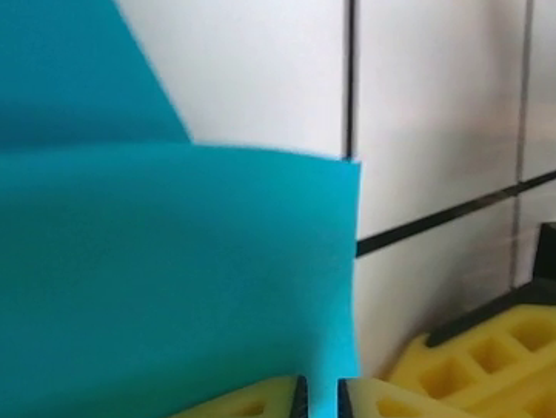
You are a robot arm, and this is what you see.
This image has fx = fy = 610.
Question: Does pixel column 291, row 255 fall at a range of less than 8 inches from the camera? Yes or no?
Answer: yes

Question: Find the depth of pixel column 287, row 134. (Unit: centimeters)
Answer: 10.5 centimeters

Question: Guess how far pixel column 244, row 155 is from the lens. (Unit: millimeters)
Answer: 80 millimeters

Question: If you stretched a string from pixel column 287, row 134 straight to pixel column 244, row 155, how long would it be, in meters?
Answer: 0.026 meters

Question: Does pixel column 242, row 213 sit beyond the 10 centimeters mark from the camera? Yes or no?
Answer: no

